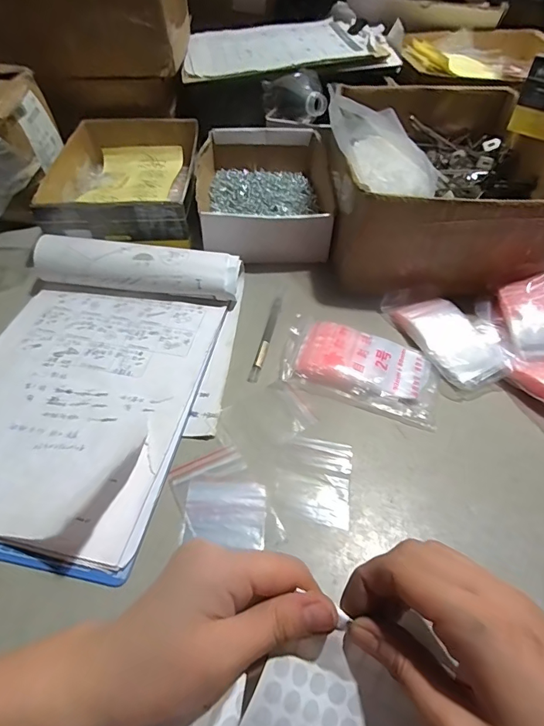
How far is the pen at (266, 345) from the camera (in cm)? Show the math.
Edge pixels: (280, 296), (251, 383)
True span across the line of sight ≈ 9.5 cm
Apparent span = √((280 − 251)² + (383 − 296)²) = 92 px
Focal length ≈ 420 px
Depth = focal length × true span / apparent span = 420 × 9.5 / 92 = 43.4 cm
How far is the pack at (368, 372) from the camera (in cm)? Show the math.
Edge pixels: (285, 345), (436, 395)
True span across the line of sight ≈ 15.3 cm
Apparent span = √((436 − 285)² + (395 − 345)²) = 159 px
Depth = focal length × true span / apparent span = 420 × 15.3 / 159 = 40.4 cm
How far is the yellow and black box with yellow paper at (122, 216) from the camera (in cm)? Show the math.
Edge pixels: (33, 196), (193, 196)
True span across the line of sight ≈ 21.7 cm
Apparent span = 193 − 33 = 160 px
Depth = focal length × true span / apparent span = 420 × 21.7 / 160 = 57.0 cm
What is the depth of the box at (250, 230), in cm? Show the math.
Edge pixels: (195, 196), (333, 196)
True span across the line of sight ≈ 19.0 cm
Apparent span = 333 − 195 = 138 px
Depth = focal length × true span / apparent span = 420 × 19.0 / 138 = 57.8 cm
